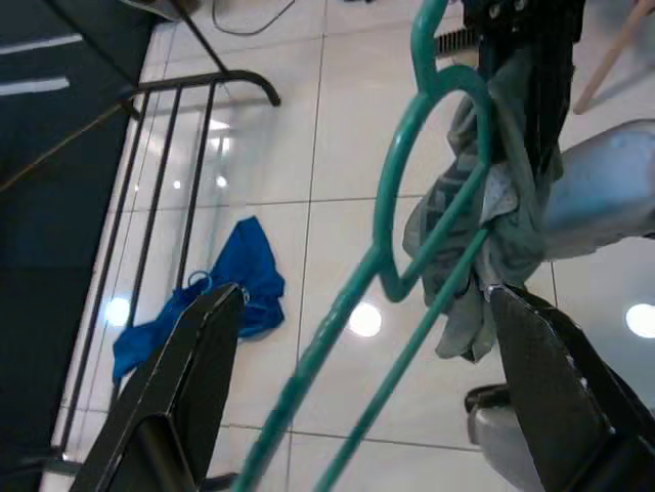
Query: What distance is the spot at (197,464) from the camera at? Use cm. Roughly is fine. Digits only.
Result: 8
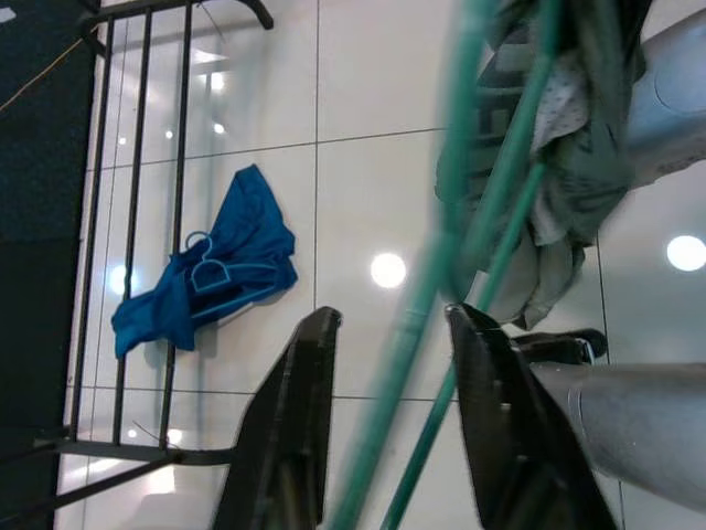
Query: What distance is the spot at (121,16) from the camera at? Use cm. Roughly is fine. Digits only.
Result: 107
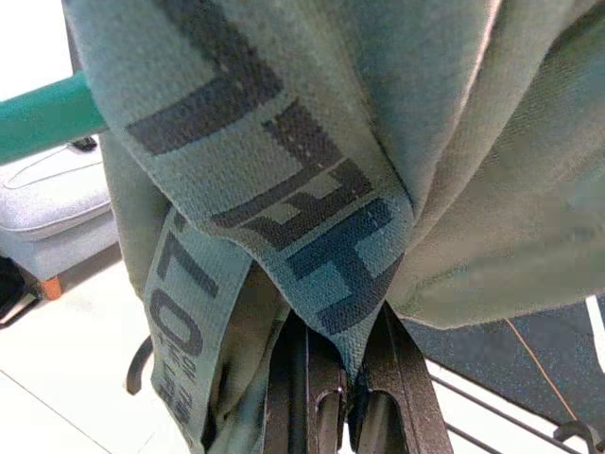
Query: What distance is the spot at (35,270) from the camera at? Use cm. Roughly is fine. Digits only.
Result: 84
